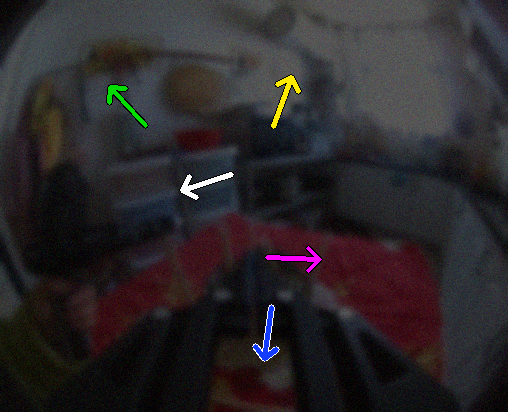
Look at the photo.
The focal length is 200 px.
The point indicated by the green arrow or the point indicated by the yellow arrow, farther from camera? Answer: the point indicated by the yellow arrow
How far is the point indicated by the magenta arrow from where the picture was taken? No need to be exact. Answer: around 0.29 metres
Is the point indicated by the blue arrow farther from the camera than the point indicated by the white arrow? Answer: no
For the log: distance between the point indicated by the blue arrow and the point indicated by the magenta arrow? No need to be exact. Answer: around 0.20 metres
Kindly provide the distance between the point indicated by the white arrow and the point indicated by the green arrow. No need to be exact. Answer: around 0.83 metres
